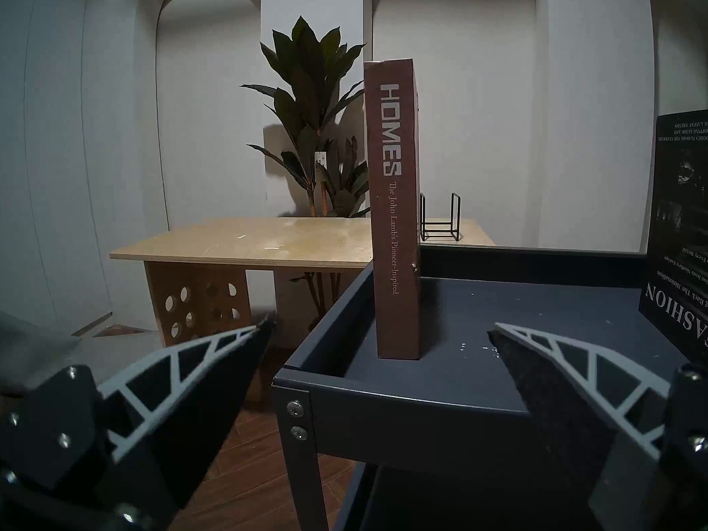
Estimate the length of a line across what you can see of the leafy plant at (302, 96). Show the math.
Actual span ≈ 69.0 cm
Opposite edges: (300, 18), (306, 194)
Span in pixels = sqrt((306 - 300)^2 + (194 - 18)^2) = 176 px
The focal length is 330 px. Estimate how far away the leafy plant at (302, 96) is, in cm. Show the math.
Distance from the camera = focal length * actual span / span in pixels = 330 * 69.0 / 176 = 129.4 cm
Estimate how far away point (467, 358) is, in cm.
31.8
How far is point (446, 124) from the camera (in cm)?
158.9
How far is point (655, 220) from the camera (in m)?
0.363
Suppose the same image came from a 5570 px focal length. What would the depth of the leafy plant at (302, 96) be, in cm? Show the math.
Distance from the camera = focal length * actual span / span in pixels = 5570 * 69.0 / 176 = 2183.7 cm
